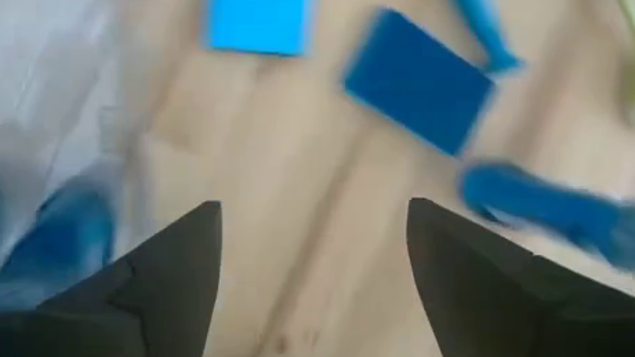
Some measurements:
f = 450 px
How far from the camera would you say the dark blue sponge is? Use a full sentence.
The camera's distance to the dark blue sponge comes out to 31.3 cm.
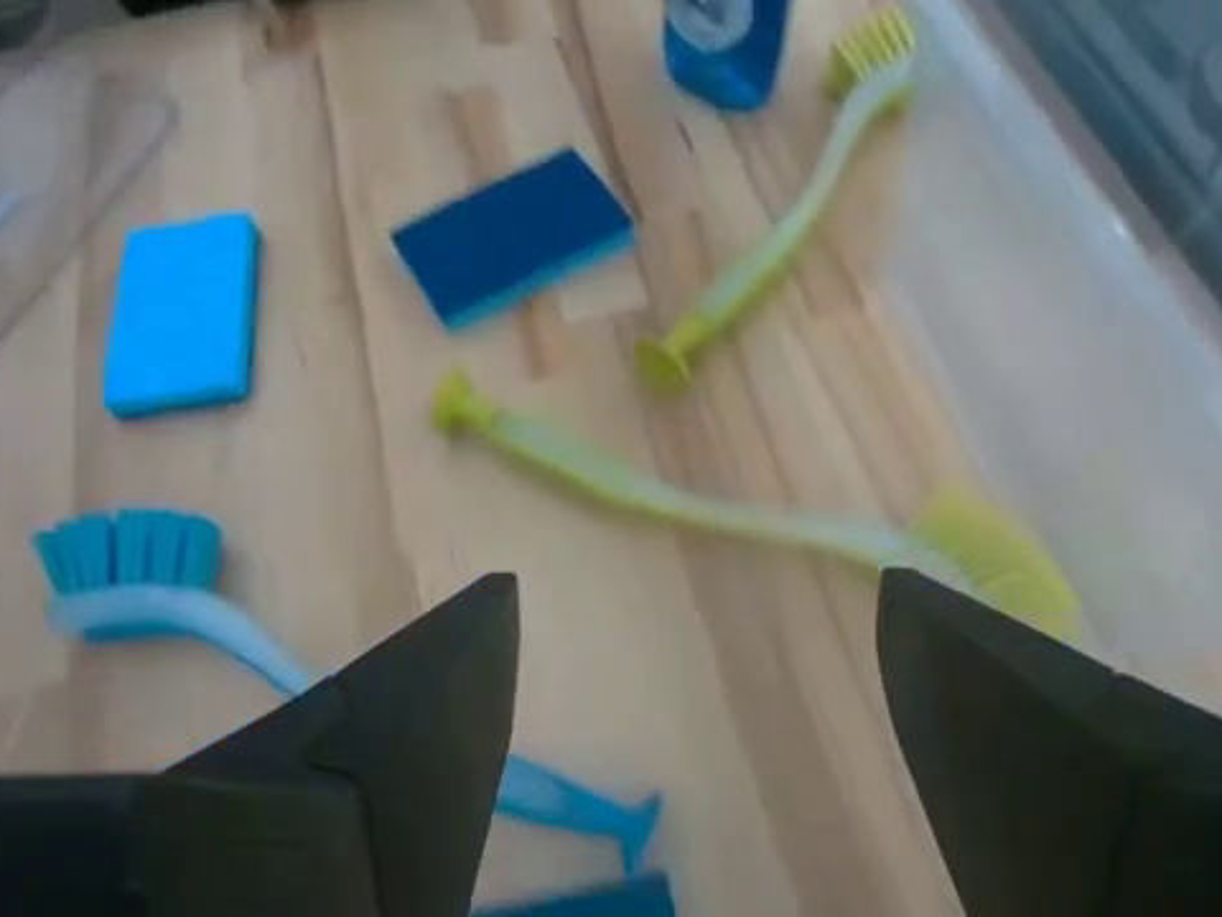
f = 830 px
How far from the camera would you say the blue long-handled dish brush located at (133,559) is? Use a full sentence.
The camera's distance to the blue long-handled dish brush located at (133,559) comes out to 31.6 cm.
